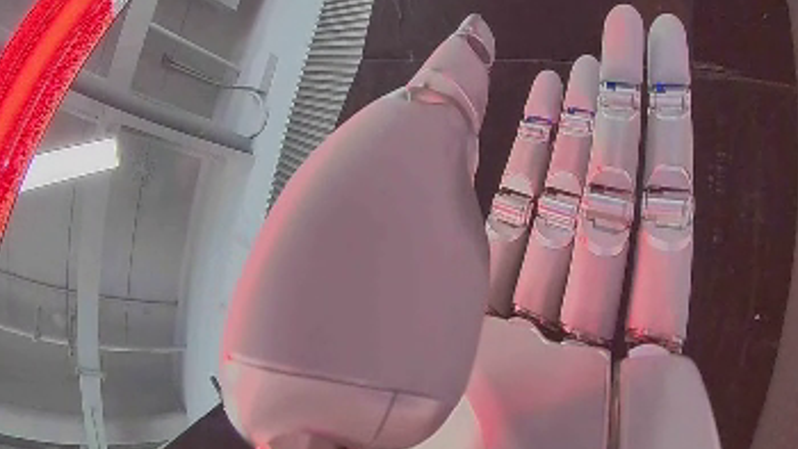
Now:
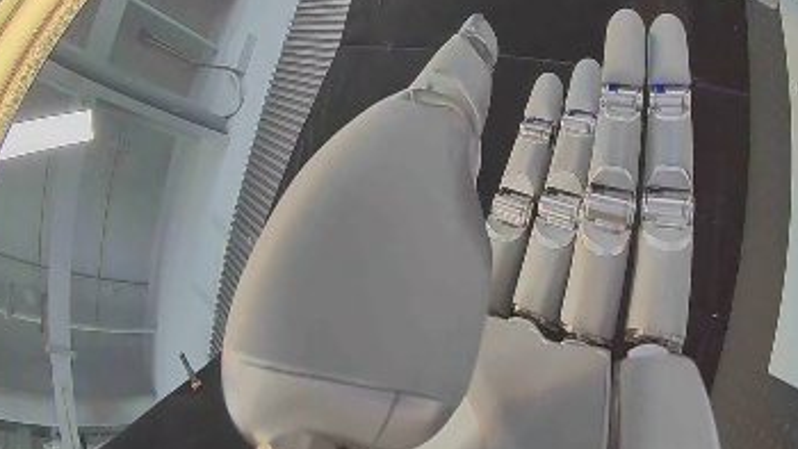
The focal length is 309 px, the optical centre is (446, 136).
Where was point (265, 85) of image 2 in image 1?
[288, 103]
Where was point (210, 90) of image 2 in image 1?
[234, 110]
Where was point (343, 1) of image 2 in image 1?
[363, 15]
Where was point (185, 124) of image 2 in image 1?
[210, 146]
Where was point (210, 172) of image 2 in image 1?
[237, 192]
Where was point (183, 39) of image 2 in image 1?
[205, 62]
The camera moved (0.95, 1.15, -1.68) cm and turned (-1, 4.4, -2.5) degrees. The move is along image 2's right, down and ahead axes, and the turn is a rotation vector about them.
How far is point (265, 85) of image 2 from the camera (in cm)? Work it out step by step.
Same point in image 1: (288, 103)
Lens distortion: too large to triangulate
Depth by eye ≈ 132.6 cm
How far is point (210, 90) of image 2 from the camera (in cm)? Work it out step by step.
Same point in image 1: (234, 110)
Lens distortion: too large to triangulate
Depth by eye ≈ 159.4 cm
